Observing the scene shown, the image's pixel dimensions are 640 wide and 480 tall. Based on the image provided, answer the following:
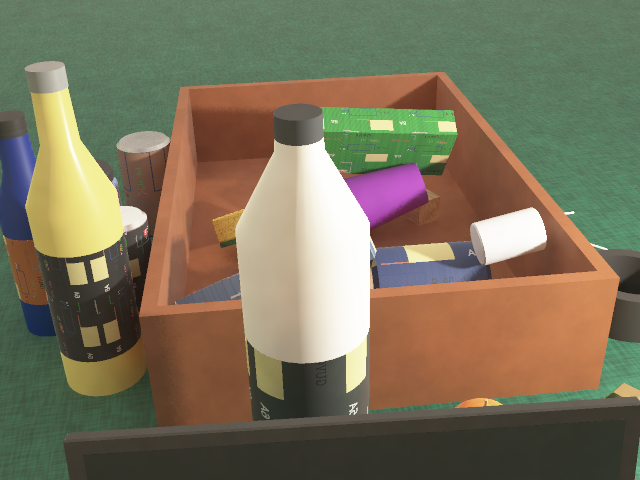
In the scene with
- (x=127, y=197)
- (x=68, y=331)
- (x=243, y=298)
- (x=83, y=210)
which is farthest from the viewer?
(x=127, y=197)

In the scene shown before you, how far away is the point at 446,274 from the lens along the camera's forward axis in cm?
74.1

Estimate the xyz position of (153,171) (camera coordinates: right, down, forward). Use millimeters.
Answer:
(-204, -84, 930)

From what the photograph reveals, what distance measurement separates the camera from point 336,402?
0.52m

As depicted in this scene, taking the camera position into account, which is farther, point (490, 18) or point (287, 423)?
point (490, 18)

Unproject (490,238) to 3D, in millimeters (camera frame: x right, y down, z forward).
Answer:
(160, -1, 713)

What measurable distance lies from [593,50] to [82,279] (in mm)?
1379

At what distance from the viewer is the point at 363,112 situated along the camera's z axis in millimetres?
907

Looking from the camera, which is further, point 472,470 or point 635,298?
point 635,298

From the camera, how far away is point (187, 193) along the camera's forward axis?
0.97 meters

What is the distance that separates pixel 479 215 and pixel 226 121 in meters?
0.41

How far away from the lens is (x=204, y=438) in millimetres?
390

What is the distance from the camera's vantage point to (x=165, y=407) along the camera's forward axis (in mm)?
655

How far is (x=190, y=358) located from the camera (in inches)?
24.91

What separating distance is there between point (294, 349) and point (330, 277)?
5.8cm

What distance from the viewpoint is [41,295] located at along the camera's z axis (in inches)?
30.17

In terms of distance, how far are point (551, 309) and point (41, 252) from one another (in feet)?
1.43
